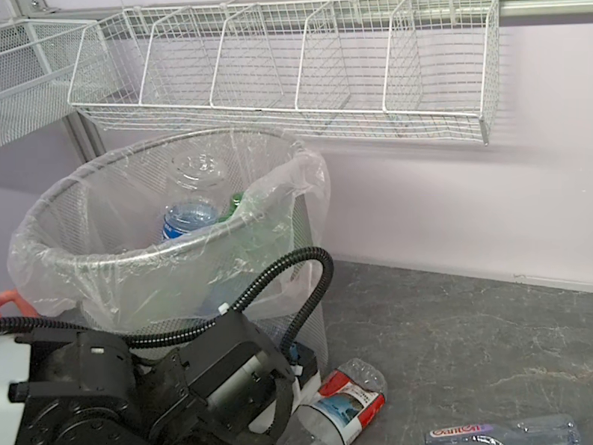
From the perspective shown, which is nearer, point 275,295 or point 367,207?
point 275,295

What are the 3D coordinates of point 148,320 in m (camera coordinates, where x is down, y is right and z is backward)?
(0.074, -0.113, -0.466)

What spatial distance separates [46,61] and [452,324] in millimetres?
762

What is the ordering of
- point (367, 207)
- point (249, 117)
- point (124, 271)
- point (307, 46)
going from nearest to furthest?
1. point (124, 271)
2. point (249, 117)
3. point (307, 46)
4. point (367, 207)

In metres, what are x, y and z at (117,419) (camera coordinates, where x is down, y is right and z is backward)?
(0.112, -0.102, -0.354)

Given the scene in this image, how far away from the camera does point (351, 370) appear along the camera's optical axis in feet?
2.087

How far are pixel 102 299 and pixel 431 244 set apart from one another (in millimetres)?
494

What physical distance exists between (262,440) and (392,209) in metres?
0.454

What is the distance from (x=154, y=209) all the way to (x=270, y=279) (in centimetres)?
26.6

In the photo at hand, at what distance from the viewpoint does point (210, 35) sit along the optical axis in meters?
0.797

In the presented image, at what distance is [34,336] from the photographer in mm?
382

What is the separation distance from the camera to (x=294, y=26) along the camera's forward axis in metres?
0.715

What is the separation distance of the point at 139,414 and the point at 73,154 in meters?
0.762

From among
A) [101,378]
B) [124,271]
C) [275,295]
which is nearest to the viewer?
[101,378]

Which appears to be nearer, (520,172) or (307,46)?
(520,172)

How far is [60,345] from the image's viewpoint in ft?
1.262

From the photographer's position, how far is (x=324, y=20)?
0.677m

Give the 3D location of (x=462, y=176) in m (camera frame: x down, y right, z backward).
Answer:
(-0.063, 0.246, -0.705)

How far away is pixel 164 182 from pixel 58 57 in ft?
1.280

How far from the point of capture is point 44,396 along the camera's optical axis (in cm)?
33.7

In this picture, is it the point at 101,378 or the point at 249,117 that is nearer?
the point at 101,378

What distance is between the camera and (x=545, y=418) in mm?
484

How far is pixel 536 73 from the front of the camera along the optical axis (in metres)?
0.579
